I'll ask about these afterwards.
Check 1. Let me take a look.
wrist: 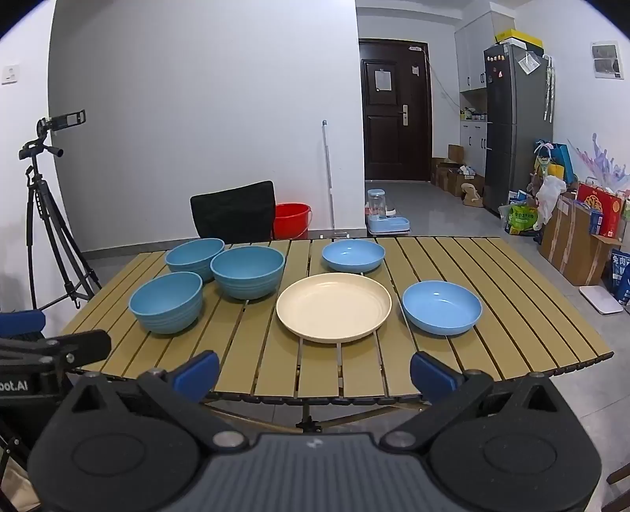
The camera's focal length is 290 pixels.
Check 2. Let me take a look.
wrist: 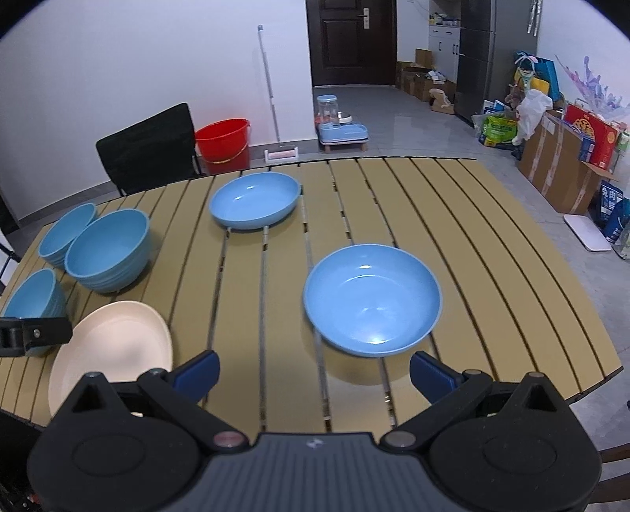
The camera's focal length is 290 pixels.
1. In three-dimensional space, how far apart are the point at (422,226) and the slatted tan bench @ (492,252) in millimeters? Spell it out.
One hundred twelve millimetres.
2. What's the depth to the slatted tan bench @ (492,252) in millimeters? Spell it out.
Three hundred sixty-four millimetres.
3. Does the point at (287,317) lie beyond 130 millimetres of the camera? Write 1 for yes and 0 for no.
1
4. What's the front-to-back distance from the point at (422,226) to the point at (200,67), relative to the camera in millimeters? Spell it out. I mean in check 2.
Seven hundred eighty-one millimetres.
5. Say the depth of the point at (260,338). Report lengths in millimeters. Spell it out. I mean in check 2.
Three hundred five millimetres.
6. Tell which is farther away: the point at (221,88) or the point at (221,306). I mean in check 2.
The point at (221,88).
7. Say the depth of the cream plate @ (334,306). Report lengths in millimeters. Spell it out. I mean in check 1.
Five hundred fourteen millimetres.
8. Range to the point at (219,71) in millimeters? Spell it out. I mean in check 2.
One thousand two hundred twenty-seven millimetres.
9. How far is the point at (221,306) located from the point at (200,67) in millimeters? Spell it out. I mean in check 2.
One thousand five hundred eighty-one millimetres.
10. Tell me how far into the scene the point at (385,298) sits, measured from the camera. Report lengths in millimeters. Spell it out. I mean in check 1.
Five hundred millimetres.
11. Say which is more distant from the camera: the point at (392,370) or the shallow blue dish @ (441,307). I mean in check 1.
The shallow blue dish @ (441,307).
